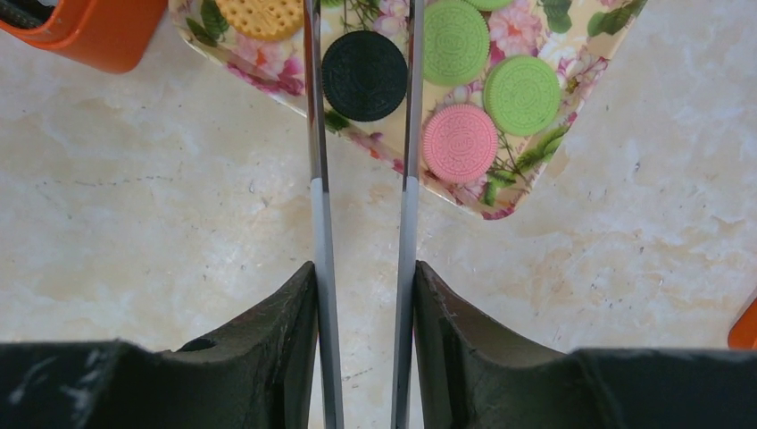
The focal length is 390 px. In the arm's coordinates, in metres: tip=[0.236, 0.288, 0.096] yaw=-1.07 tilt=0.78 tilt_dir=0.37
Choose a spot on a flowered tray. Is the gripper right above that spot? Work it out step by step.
Flowered tray: pixel (569, 31)
Going straight down, the gripper lands at: (353, 238)
Gap right in the image ≈ 0.126 m
Gap up in the image ≈ 0.122 m
Image right, in the arm's axes = (cos(yaw), sin(yaw)) = (cos(-1.07), sin(-1.07)) = (0.480, -0.877)
Image up, in the arm's axes = (-sin(yaw), cos(yaw)) = (0.877, 0.480)
Move = gap right * image right + gap up * image up = 0.126 * (0.480, -0.877) + 0.122 * (0.877, 0.480) = (0.167, -0.052) m
Goal = tip + move = (0.236, 0.288) + (0.167, -0.052) = (0.403, 0.236) m
Distance to move = sqrt(0.167^2 + (-0.052)^2) = 0.175 m
Lined up (within 0.02 m)? 0.175 >= 0.02, so no
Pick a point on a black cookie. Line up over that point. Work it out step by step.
Black cookie: pixel (363, 66)
Going straight down, the gripper lands at: (353, 238)
Gap right in the image ≈ 0.004 m
Gap up in the image ≈ 0.092 m
Image right, in the arm's axes = (cos(yaw), sin(yaw)) = (cos(-1.07), sin(-1.07)) = (0.480, -0.877)
Image up, in the arm's axes = (-sin(yaw), cos(yaw)) = (0.877, 0.480)
Move = gap right * image right + gap up * image up = 0.004 * (0.480, -0.877) + 0.092 * (0.877, 0.480) = (0.083, 0.041) m
Goal = tip + move = (0.236, 0.288) + (0.083, 0.041) = (0.319, 0.329) m
Distance to move = sqrt(0.083^2 + 0.041^2) = 0.093 m
Already lined up (within 0.02 m)? 0.093 >= 0.02, so no
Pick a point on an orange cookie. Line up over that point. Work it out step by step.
Orange cookie: pixel (266, 20)
Going straight down, the gripper lands at: (353, 238)
Gap right in the image ≈ -0.045 m
Gap up in the image ≈ 0.114 m
Image right, in the arm's axes = (cos(yaw), sin(yaw)) = (cos(-1.07), sin(-1.07)) = (0.480, -0.877)
Image up, in the arm's axes = (-sin(yaw), cos(yaw)) = (0.877, 0.480)
Move = gap right * image right + gap up * image up = -0.045 * (0.480, -0.877) + 0.114 * (0.877, 0.480) = (0.078, 0.094) m
Goal = tip + move = (0.236, 0.288) + (0.078, 0.094) = (0.314, 0.382) m
Distance to move = sqrt(0.078^2 + 0.094^2) = 0.122 m
Already lined up (within 0.02 m)? 0.122 >= 0.02, so no
